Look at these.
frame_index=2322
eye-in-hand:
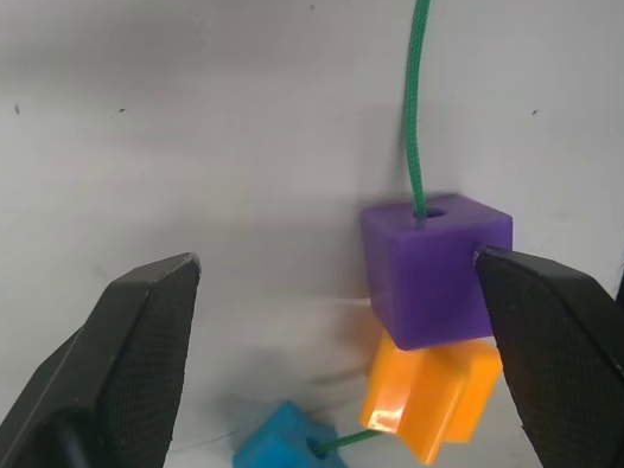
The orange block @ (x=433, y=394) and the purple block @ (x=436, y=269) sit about four centimetres from each other.
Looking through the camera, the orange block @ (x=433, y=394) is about twelve centimetres away.
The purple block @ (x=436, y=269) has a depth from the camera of ten centimetres.
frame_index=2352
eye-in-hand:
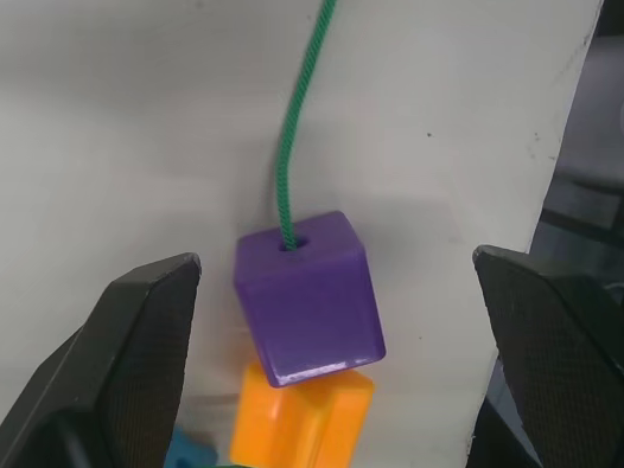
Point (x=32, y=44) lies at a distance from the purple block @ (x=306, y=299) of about nine centimetres.
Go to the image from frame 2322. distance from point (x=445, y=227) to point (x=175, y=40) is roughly eight centimetres
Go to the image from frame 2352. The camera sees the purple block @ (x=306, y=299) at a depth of ten centimetres.
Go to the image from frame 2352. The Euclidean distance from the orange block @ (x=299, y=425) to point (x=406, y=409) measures five centimetres.
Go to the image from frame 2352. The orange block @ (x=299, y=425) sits twelve centimetres from the camera.
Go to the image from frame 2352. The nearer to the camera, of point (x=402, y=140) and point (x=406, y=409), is point (x=402, y=140).
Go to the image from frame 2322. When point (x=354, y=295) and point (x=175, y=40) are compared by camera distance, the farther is point (x=354, y=295).
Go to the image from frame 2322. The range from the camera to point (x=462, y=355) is eleven centimetres.
